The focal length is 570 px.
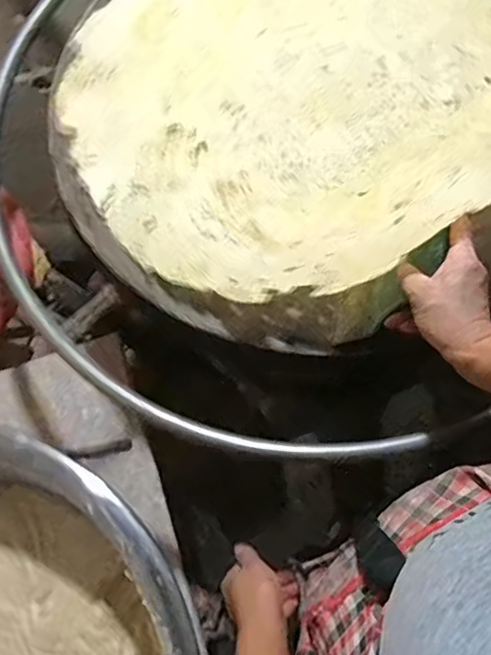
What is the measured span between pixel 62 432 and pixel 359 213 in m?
0.497

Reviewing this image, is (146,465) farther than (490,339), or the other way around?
(146,465)

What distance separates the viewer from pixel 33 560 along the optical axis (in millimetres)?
707

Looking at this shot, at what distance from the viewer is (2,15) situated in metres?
1.054

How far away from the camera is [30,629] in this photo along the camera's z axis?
686 millimetres

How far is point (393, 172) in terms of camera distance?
56.8cm

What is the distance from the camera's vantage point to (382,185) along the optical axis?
22.04 inches

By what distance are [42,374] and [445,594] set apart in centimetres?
69.0

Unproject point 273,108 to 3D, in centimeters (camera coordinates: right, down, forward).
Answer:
(3.5, -25.5, 66.4)

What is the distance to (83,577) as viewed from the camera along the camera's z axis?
2.280ft

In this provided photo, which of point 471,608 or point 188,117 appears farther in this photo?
point 188,117

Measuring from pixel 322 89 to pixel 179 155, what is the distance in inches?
7.19

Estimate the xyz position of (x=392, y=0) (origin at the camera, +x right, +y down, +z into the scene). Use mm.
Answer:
(183, -406, 688)

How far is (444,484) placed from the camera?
446 mm

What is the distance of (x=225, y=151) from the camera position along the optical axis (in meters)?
0.646

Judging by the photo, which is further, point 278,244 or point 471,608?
point 278,244

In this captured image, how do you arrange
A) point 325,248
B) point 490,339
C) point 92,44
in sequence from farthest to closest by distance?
point 92,44, point 325,248, point 490,339

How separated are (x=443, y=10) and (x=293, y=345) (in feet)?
1.513

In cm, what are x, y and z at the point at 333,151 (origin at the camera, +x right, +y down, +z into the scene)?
(10.0, -19.7, 63.1)

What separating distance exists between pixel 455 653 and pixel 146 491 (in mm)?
579

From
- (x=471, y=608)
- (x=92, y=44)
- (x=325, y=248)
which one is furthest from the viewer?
(x=92, y=44)

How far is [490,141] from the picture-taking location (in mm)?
550

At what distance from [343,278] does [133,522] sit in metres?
0.316
